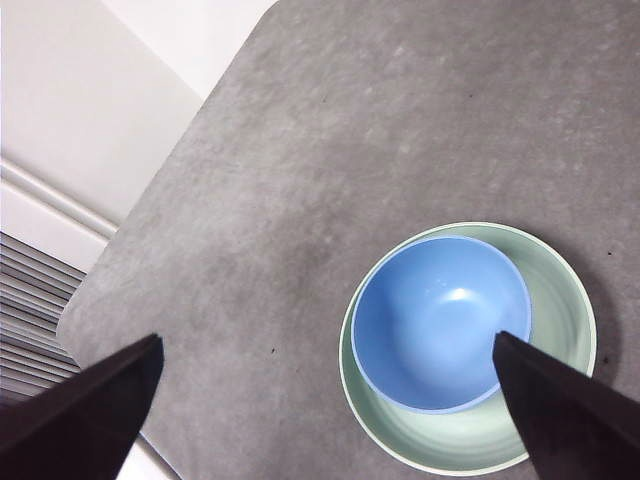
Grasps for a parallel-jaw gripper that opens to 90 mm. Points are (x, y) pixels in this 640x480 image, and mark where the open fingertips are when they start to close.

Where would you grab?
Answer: [[473, 293], [500, 237]]

